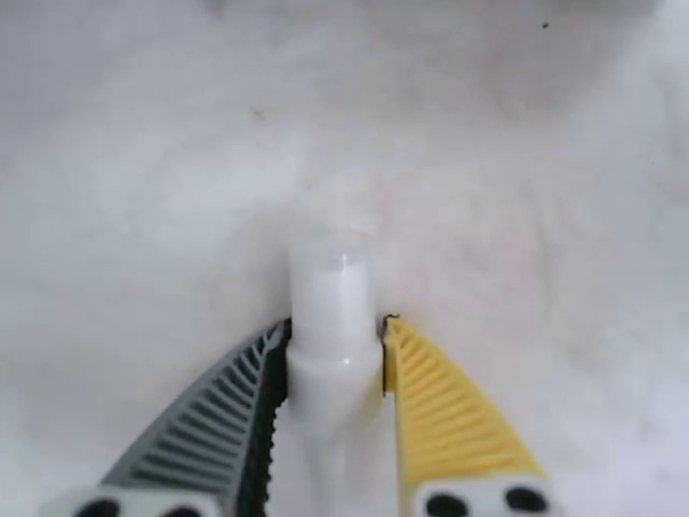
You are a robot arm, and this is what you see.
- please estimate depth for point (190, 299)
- That's 127 mm.
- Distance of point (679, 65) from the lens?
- Maybe 116 mm.
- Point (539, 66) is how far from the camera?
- Approximately 115 mm.
